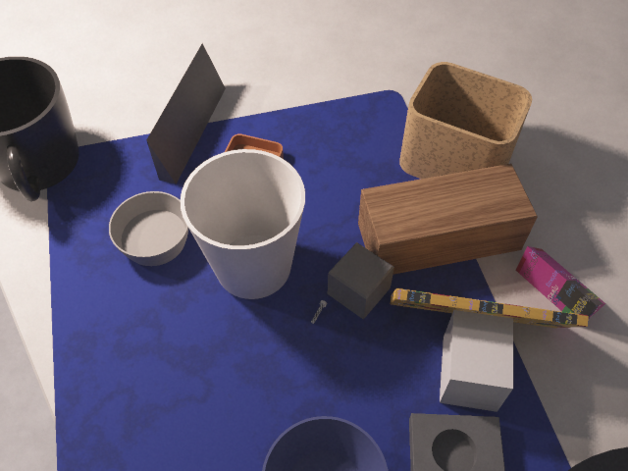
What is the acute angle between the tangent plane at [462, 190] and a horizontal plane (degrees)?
0°
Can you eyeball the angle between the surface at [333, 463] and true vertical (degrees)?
90°
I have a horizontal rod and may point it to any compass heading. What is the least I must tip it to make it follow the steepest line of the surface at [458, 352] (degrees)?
0°
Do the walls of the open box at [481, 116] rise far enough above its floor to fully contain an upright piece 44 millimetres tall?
yep
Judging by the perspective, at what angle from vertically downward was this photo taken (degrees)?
34°
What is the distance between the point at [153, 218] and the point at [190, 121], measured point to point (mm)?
107 millimetres
